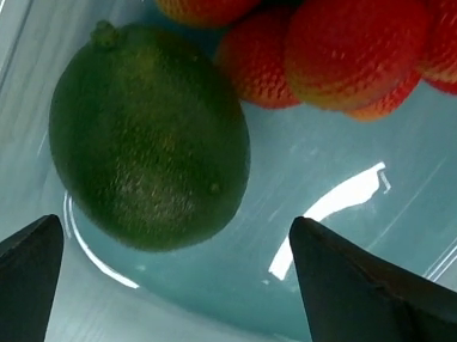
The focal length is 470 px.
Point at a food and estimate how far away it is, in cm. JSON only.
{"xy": [148, 132], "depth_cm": 13.6}
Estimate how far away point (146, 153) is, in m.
0.137
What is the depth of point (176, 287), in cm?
23.7
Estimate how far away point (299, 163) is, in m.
0.213
